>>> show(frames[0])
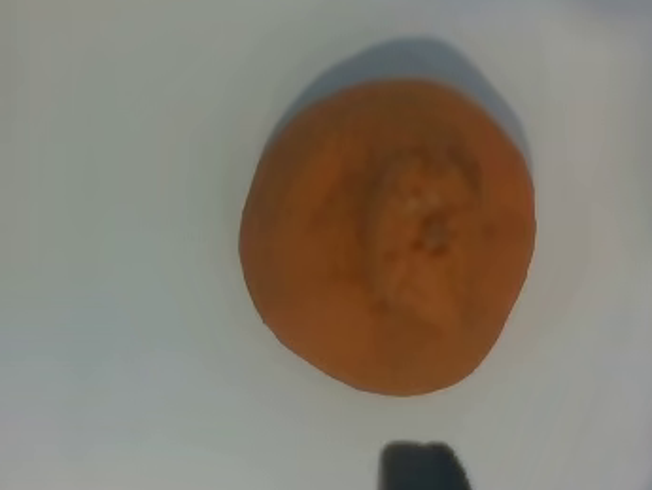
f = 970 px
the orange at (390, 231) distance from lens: 0.282 meters
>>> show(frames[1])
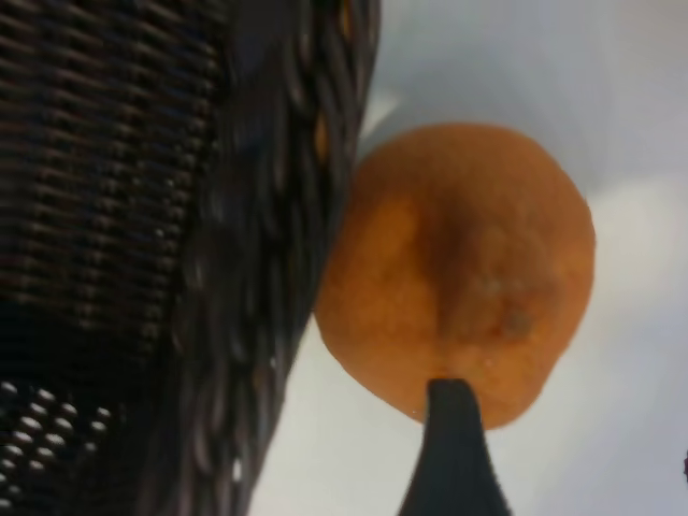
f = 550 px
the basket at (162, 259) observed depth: 0.198 meters
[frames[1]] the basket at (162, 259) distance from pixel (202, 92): 0.060 meters
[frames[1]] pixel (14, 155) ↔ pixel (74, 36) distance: 0.045 meters
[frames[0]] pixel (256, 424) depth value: 0.348 meters
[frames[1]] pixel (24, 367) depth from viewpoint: 0.199 meters
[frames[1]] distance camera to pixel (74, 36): 0.179 meters
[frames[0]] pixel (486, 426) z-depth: 0.361 meters
